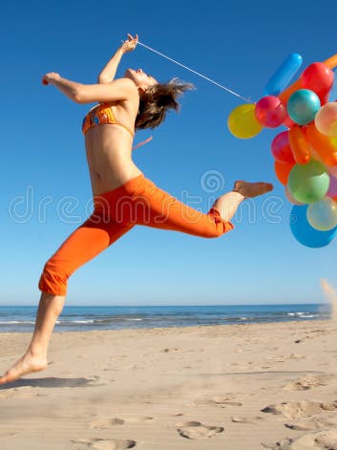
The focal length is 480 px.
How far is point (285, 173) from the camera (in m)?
4.297
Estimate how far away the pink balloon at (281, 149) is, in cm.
417.6
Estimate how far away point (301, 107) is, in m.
3.723
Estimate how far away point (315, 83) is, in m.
3.852
